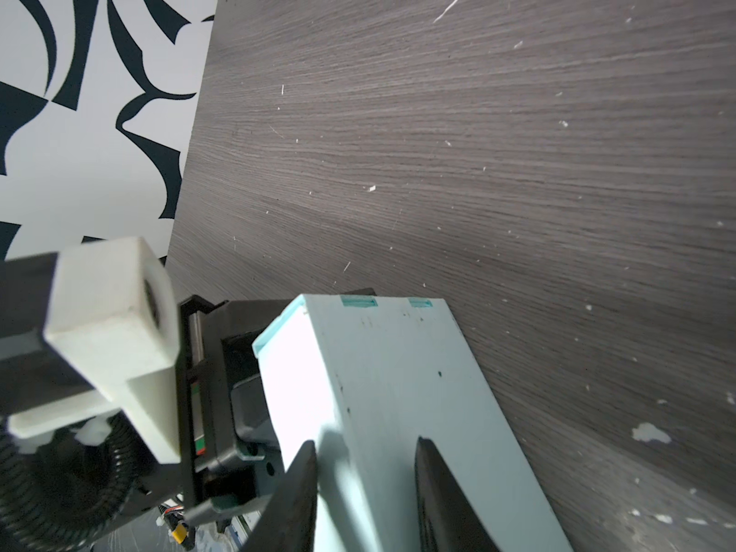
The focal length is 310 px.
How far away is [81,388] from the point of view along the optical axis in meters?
0.089

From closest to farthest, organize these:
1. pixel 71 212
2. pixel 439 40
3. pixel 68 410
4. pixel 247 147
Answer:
pixel 68 410
pixel 439 40
pixel 247 147
pixel 71 212

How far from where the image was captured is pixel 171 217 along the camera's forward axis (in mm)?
565

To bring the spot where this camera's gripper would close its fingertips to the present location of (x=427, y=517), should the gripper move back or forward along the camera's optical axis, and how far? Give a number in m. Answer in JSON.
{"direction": "back", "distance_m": 0.018}

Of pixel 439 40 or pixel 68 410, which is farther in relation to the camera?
pixel 439 40

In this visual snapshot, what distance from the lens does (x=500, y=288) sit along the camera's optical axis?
163 millimetres

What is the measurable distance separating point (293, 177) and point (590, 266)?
0.247 metres

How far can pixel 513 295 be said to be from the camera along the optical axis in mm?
158

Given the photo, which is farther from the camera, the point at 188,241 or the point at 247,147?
the point at 188,241

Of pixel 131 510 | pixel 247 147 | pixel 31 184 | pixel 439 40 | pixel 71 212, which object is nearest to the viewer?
pixel 131 510

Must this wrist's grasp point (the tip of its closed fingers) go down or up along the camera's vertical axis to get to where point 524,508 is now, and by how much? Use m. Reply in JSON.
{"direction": "down", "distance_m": 0.038}

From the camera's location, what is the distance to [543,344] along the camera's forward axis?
14.7 centimetres

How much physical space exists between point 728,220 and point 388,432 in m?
0.143

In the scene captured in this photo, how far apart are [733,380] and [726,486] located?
0.035m

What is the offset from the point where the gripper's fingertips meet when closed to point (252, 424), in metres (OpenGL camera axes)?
(-0.046, -0.006, -0.032)

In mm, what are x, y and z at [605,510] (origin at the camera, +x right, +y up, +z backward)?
(98, -91, -126)

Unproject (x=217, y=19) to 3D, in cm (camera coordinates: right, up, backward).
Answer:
(-21.9, 35.2, -45.5)

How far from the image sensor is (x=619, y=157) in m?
0.135

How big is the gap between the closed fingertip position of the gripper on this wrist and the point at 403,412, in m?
0.021

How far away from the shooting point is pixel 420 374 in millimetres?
126

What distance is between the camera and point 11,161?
416 millimetres

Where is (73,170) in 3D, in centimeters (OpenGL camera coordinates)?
(-43.7, 14.7, -46.1)

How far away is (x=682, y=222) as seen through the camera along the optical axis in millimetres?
120

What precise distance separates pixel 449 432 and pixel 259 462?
0.278 feet

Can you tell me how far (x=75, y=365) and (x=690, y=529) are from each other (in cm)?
20.6

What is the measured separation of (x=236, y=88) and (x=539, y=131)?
37.9 centimetres

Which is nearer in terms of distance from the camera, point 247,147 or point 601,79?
point 601,79
